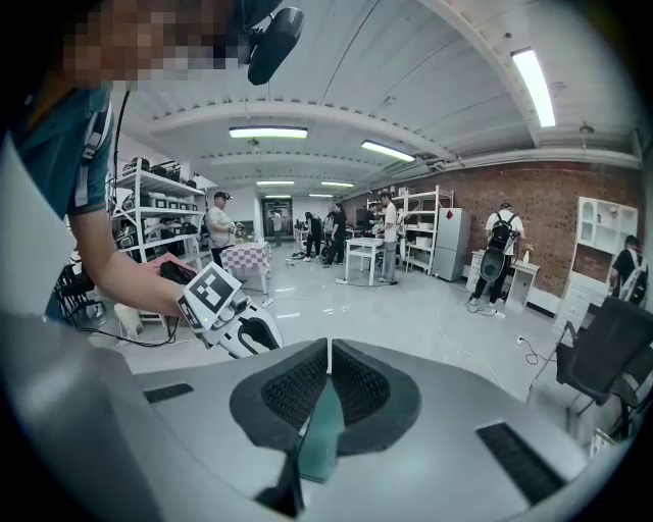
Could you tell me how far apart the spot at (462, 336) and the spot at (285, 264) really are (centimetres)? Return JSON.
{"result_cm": 478}
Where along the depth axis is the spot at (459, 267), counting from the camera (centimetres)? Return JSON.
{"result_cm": 328}
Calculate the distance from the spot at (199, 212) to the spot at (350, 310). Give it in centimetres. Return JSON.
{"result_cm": 401}
